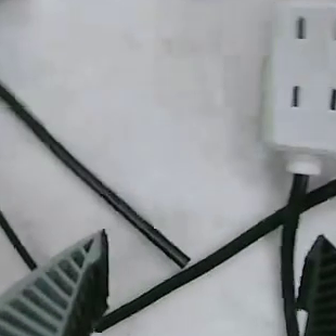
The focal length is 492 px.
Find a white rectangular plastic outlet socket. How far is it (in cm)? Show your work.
Location: (315, 73)
Edge pixels: (306, 152), (317, 3)
Apparent size = sqrt((317 - 306)**2 + (152 - 3)**2) = 149 px
Actual size ~ 4.8 cm
Distance from the camera = focal length * actual size / apparent size = 492 * 4.8 / 149 = 15.8 cm
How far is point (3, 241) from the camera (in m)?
0.198
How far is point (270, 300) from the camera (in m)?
0.180
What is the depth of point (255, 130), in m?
0.171
